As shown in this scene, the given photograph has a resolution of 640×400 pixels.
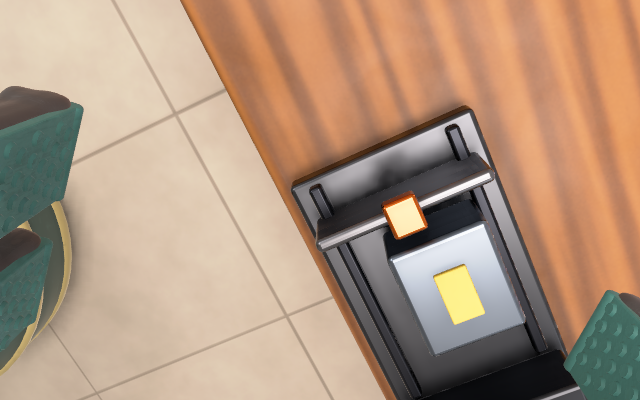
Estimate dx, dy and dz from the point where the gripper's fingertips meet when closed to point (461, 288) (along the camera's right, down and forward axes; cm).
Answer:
(6.7, 1.9, 14.9)

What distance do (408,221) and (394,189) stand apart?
0.034 m

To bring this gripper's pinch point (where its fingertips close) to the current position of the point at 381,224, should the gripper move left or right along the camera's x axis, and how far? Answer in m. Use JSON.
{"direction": "right", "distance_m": 0.029}

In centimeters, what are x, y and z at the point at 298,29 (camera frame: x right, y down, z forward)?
(-1.1, -8.4, 28.9)

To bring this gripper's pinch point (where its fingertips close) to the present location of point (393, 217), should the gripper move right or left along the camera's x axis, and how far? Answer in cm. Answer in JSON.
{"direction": "right", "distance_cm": 3.3}

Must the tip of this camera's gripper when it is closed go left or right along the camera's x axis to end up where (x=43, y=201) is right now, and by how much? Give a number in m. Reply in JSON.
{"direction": "left", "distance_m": 0.051}

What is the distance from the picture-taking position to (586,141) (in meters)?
0.304

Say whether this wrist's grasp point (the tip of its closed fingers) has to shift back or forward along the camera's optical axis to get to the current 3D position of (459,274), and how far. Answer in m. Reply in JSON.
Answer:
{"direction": "forward", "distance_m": 0.147}

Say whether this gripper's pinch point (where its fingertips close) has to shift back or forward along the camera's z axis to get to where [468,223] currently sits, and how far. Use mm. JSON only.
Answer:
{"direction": "forward", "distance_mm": 145}

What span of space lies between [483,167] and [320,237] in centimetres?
8.1

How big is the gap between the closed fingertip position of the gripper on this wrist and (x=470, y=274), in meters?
0.166

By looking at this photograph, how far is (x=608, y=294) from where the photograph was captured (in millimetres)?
122

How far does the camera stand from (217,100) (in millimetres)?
1044

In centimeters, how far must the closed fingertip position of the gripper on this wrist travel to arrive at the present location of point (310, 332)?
109.4

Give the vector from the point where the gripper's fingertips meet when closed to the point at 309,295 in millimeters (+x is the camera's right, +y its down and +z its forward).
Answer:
(-20, 167, 1039)

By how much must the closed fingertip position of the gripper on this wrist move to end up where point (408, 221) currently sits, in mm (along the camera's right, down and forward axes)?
(40, -13, 133)

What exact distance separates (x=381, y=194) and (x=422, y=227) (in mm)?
38

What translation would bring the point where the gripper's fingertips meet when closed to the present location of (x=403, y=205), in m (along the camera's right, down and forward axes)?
(0.038, -0.020, 0.131)

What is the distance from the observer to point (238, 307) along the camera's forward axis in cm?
117.9

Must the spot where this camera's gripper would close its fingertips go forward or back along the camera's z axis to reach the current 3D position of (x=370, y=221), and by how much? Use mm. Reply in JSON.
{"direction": "forward", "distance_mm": 143}
